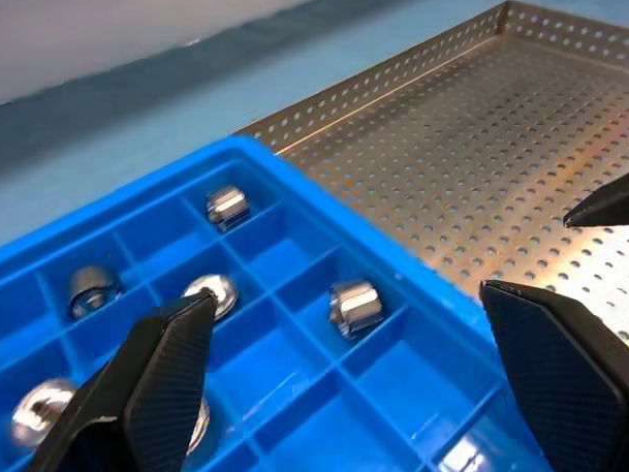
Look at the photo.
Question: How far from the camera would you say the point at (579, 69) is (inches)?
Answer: 17.6 in

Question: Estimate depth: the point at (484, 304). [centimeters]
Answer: 10.5 cm

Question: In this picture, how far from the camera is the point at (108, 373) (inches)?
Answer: 2.6 in

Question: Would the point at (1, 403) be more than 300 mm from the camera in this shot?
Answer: nope

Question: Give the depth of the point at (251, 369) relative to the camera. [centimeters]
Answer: 22.7 cm

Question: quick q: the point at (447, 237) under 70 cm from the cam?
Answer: yep

